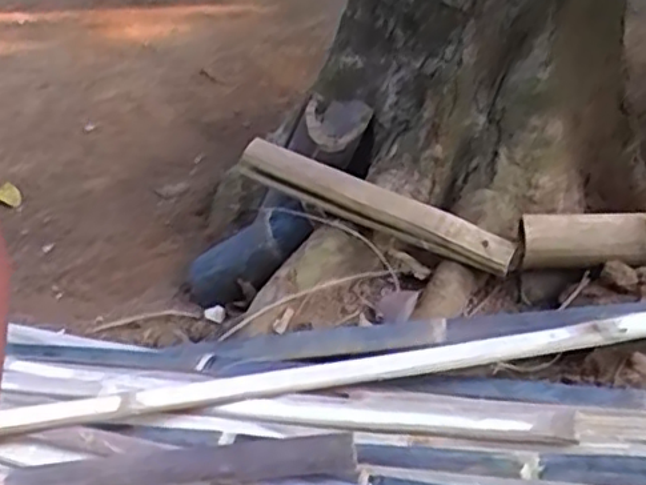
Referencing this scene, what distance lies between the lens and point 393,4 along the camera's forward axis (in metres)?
1.046

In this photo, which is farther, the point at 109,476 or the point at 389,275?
the point at 389,275

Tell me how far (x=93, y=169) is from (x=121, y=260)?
1.654 ft

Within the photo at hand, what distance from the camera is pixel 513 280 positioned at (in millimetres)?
1023

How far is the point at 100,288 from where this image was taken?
1260 millimetres

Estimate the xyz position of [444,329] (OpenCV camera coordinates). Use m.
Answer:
(0.145, 0.104, 0.895)

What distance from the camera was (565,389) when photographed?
794 mm

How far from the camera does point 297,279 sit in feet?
3.256

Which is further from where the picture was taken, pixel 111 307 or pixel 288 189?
pixel 111 307

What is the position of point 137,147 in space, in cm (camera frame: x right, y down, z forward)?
(-45.5, -23.4, 183.0)

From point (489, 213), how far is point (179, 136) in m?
1.017

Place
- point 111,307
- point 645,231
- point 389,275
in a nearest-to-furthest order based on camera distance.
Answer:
point 645,231
point 389,275
point 111,307

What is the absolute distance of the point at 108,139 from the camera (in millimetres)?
1864

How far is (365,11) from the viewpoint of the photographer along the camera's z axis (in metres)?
1.074

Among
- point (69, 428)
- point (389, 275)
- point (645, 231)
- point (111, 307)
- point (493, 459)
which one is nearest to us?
point (493, 459)

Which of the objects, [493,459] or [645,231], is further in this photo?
[645,231]

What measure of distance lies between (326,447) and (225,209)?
789 millimetres

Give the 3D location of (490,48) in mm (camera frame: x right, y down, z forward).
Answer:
(225, -260, 1002)

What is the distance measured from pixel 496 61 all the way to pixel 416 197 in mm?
217

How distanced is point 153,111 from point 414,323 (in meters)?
1.327

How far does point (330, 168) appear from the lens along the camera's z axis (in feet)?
3.473

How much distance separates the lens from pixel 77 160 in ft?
5.716

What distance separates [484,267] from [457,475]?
368 millimetres
